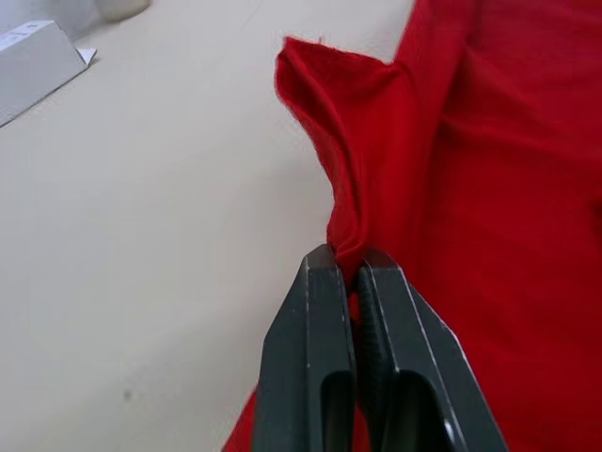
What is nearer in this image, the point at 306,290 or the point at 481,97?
the point at 306,290

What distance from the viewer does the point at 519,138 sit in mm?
179

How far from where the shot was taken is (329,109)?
9.9cm

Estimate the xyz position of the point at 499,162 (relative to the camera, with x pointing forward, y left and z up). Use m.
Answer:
(0.173, -0.094, 0.030)

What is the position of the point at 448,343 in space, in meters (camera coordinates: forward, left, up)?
(0.063, -0.025, -0.020)

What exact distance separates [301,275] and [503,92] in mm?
182

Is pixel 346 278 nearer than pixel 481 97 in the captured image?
Yes

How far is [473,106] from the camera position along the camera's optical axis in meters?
0.20

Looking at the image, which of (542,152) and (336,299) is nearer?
(336,299)

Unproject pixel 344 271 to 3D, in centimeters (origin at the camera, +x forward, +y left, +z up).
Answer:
(7.9, -0.9, -1.0)

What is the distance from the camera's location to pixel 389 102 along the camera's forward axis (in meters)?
0.12

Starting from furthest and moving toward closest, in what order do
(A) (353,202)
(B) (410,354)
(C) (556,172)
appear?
(C) (556,172)
(A) (353,202)
(B) (410,354)

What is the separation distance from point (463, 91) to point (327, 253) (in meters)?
0.17

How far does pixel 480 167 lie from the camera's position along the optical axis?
0.568 ft

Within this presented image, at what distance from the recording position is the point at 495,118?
18.9 cm

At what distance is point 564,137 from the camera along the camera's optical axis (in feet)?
0.58

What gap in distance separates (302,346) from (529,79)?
217 mm

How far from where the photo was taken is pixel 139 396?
166mm

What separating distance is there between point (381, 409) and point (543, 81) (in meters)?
0.22

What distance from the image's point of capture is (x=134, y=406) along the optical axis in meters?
0.16

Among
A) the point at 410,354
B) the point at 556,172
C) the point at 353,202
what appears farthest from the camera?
the point at 556,172

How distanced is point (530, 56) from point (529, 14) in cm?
4.9

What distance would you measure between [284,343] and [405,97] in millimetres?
100
